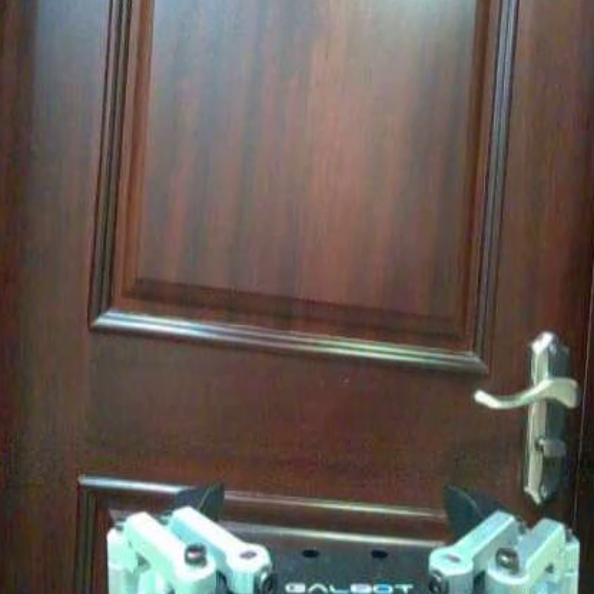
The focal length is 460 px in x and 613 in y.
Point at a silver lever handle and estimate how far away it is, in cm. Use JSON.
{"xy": [560, 390], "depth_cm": 47.5}
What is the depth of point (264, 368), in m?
0.501
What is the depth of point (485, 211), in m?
0.518
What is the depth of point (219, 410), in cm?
49.8
